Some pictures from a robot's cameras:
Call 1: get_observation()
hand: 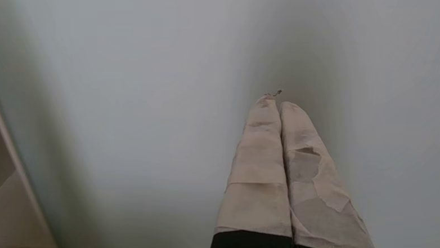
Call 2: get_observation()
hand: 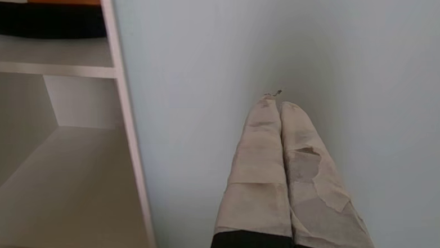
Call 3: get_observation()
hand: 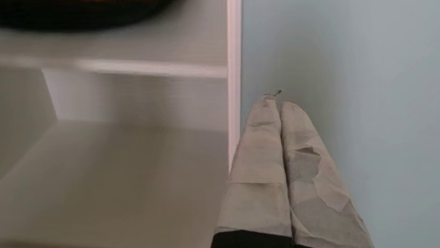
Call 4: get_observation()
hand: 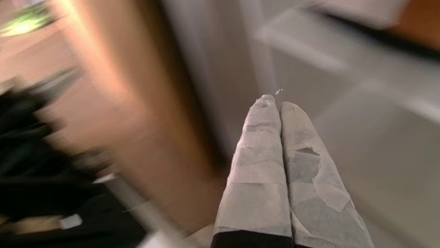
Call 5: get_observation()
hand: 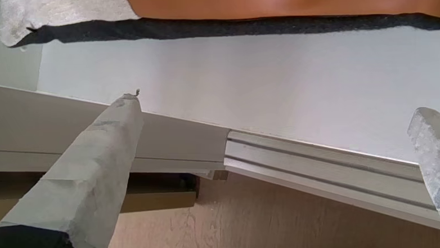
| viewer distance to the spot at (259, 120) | 27.9 cm |
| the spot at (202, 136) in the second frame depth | 54.7 cm |
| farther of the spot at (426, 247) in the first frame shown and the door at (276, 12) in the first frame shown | The spot at (426, 247) in the first frame shown |
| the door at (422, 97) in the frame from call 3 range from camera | 46.8 cm |
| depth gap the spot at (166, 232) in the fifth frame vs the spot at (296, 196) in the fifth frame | 29.2 cm |
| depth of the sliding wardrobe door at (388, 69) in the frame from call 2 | 45.2 cm |
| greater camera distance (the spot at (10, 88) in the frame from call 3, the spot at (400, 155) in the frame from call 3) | The spot at (10, 88) in the frame from call 3 |
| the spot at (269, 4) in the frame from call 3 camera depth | 43.0 cm |
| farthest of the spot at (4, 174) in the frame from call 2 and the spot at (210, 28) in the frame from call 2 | The spot at (4, 174) in the frame from call 2 |
